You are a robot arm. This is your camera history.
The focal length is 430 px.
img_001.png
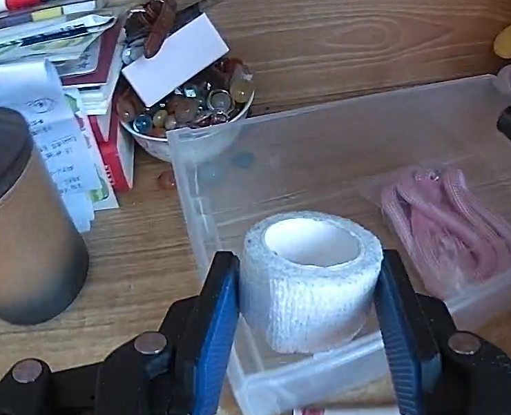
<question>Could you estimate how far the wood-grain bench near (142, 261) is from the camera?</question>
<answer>roughly 285 mm</answer>
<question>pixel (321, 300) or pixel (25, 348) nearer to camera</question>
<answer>pixel (321, 300)</answer>
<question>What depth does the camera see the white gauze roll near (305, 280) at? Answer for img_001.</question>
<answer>roughly 97 mm</answer>
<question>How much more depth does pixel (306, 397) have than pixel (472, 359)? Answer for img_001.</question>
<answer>roughly 124 mm</answer>
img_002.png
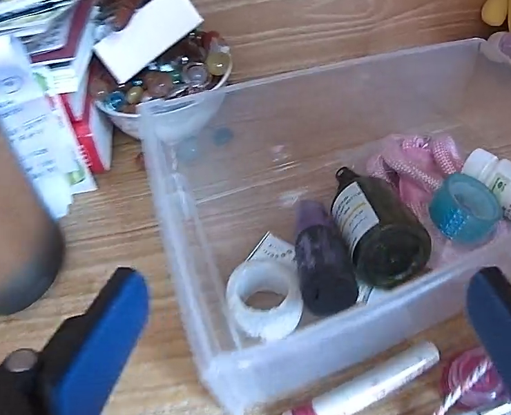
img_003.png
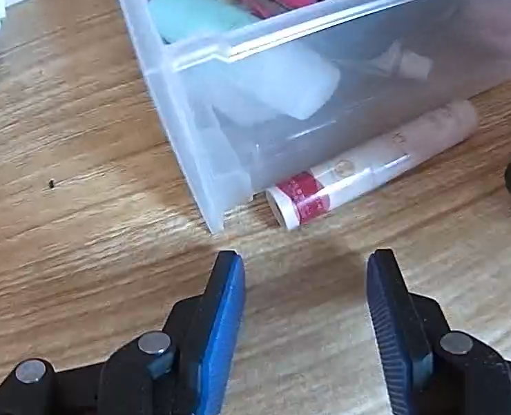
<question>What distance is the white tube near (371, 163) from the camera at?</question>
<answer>roughly 132 mm</answer>
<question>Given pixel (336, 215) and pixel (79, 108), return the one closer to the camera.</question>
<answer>pixel (336, 215)</answer>
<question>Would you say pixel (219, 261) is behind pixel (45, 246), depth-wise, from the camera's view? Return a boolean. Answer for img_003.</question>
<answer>false</answer>
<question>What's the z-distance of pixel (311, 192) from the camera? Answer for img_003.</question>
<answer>roughly 128 mm</answer>
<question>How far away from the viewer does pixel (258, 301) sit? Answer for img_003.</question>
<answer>roughly 130 mm</answer>
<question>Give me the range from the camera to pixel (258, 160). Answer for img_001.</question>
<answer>roughly 286 mm</answer>
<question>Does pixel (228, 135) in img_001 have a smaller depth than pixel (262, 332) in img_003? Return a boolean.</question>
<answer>false</answer>
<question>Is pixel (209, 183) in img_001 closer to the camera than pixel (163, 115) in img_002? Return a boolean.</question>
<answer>false</answer>
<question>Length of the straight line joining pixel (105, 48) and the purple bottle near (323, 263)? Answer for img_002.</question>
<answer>roughly 198 mm</answer>
